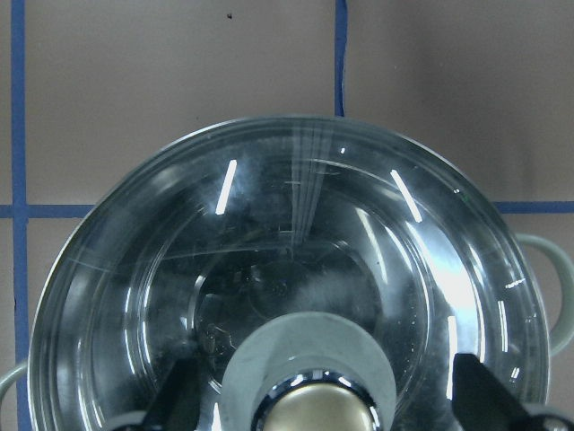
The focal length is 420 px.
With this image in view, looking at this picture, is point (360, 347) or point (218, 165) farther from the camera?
point (218, 165)

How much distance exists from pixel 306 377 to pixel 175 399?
0.153 ft

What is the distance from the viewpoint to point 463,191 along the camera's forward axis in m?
0.203

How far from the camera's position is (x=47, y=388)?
7.36 inches

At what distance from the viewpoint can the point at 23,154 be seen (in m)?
0.316

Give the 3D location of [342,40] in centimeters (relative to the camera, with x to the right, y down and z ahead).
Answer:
(4.2, -14.0, 33.0)

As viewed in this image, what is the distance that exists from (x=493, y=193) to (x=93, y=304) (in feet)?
1.002

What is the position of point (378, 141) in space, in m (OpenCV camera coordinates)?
(0.042, -0.036, 0.199)

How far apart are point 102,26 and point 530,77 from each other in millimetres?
343

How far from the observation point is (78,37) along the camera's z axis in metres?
0.315

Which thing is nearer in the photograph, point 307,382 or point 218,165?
point 307,382

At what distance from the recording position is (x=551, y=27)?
0.342 metres

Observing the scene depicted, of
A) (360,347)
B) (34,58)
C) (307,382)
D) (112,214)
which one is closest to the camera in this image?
(307,382)

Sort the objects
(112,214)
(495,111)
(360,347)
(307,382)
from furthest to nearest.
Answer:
(495,111) > (112,214) > (360,347) > (307,382)

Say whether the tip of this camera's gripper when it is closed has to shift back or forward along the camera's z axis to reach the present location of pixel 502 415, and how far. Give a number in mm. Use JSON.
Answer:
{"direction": "back", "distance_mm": 50}

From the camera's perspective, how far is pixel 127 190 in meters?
0.194

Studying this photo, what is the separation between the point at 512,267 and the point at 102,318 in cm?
20.2

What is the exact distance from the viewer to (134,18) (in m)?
0.318

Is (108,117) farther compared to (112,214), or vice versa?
(108,117)

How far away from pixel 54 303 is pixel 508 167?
336 mm

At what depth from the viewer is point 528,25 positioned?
1.117 ft

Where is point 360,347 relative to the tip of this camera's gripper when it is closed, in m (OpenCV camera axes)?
(0.016, -0.006, 0.005)

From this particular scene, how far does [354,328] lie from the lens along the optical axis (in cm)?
17.3

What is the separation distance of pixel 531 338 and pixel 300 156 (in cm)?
14.5

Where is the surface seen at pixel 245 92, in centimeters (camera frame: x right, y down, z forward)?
(-3.5, -9.8, 32.6)

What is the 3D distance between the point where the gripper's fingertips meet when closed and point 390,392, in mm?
33

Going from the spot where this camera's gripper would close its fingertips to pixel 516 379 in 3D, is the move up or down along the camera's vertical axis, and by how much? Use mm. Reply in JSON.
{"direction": "down", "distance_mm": 23}
